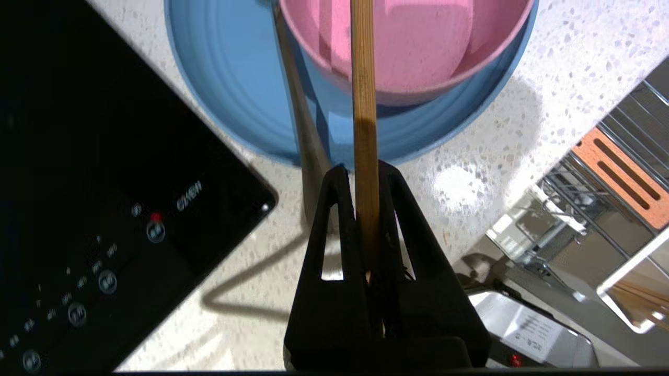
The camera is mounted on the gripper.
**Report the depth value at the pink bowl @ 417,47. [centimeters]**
19.6

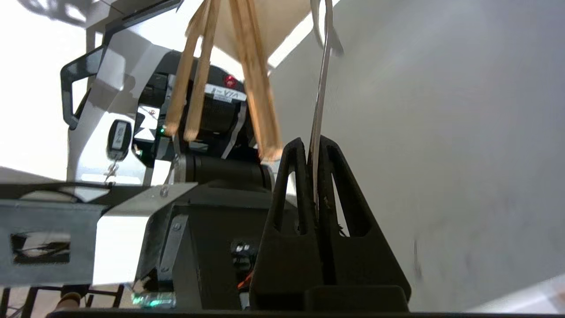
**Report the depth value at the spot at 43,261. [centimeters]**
34.2

